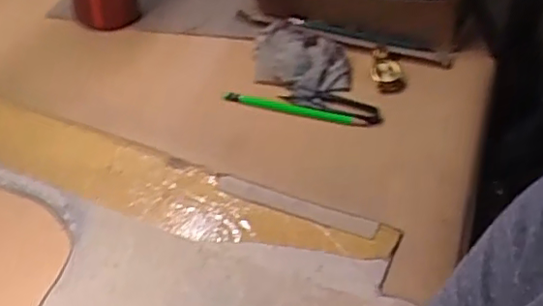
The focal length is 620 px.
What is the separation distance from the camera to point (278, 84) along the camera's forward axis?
0.609 metres

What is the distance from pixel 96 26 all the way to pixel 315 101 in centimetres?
27.8

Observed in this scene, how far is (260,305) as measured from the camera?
1.414 ft

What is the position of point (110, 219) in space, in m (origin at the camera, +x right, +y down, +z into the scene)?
(-0.127, 0.053, 0.488)

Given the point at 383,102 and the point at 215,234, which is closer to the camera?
the point at 215,234

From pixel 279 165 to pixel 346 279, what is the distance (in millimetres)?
117

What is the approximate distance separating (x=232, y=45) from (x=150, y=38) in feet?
0.288

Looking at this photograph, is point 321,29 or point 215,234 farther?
point 321,29

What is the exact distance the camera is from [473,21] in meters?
0.649

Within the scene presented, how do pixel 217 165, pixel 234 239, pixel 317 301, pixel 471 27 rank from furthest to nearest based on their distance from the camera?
pixel 471 27 > pixel 217 165 > pixel 234 239 > pixel 317 301

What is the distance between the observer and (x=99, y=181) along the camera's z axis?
0.519 m

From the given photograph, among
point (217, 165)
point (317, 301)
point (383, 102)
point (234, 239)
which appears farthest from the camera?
point (383, 102)

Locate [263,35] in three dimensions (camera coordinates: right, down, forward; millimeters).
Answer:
(-8, -126, 658)

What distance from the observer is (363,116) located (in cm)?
57.3

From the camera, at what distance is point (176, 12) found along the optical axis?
770 mm

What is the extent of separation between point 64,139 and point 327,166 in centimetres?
23.6

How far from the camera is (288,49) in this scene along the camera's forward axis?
64.0cm

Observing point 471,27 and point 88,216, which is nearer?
point 88,216

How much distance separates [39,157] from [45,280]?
13.9 centimetres

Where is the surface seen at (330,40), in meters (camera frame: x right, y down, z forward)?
(0.062, -0.119, 0.649)

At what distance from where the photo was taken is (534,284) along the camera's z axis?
214mm

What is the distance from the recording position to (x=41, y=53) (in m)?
0.701

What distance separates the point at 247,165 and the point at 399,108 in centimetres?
17.4
